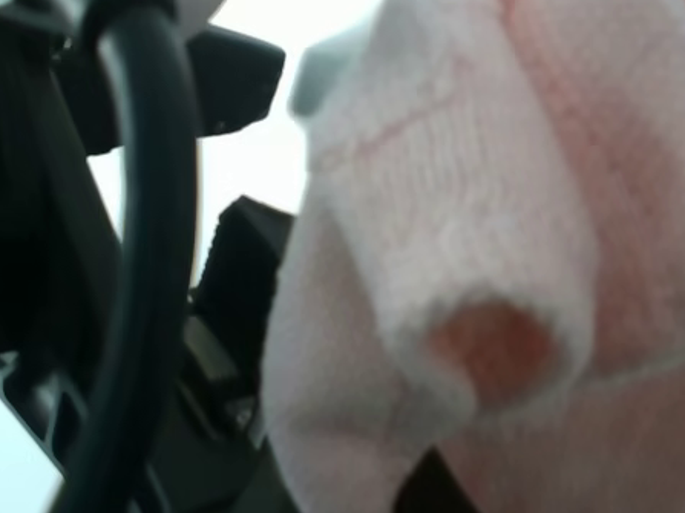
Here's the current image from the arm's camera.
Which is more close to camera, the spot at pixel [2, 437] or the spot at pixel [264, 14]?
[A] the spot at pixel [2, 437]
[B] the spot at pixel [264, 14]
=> B
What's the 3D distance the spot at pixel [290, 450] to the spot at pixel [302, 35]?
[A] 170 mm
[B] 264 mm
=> A
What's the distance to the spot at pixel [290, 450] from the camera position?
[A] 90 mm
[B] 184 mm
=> A
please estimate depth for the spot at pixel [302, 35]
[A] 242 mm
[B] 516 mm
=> A
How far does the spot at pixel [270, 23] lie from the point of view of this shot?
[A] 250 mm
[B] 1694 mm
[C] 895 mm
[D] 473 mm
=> A
